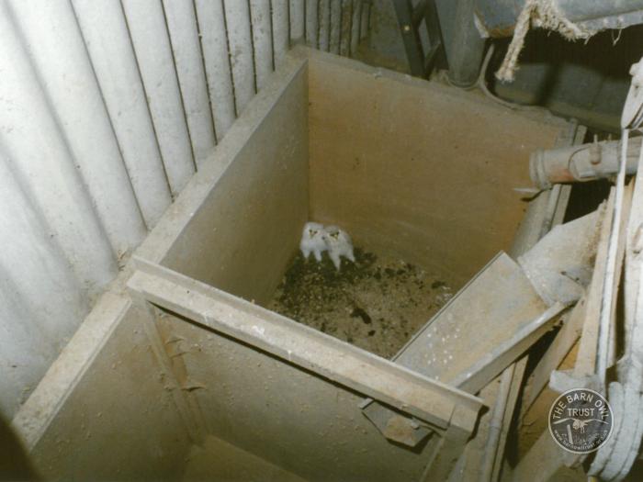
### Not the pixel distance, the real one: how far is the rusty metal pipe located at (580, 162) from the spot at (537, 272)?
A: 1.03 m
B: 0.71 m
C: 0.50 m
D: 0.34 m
C: 0.50 m

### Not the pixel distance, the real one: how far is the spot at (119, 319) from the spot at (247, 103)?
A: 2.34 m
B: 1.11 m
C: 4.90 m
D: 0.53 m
B: 1.11 m

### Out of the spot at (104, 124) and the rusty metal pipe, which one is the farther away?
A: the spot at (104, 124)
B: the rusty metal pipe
B: the rusty metal pipe

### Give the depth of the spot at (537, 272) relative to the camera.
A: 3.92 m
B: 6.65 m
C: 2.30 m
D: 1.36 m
C: 2.30 m

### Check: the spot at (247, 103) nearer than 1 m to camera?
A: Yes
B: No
B: No

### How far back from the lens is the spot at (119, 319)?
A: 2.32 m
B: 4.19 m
A: 2.32 m

